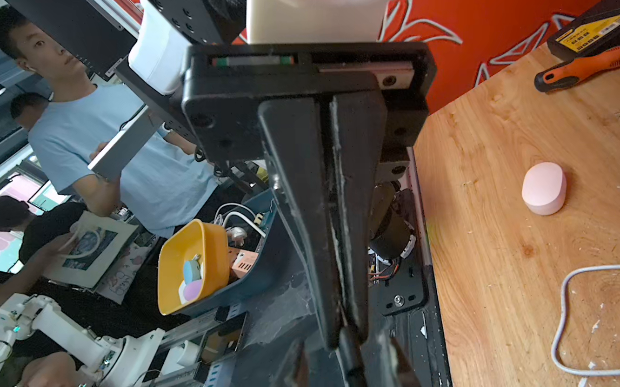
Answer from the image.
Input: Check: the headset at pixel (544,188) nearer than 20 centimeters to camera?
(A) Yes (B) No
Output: (B)
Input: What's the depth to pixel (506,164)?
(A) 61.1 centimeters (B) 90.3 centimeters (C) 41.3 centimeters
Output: (C)
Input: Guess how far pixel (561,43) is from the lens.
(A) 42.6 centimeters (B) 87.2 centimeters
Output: (A)
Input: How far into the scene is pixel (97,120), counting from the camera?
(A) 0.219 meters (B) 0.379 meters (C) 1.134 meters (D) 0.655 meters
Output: (C)
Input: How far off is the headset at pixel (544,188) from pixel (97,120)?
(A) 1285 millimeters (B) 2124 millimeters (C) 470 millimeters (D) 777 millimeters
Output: (A)
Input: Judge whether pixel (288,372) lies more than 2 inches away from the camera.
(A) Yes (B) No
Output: (A)
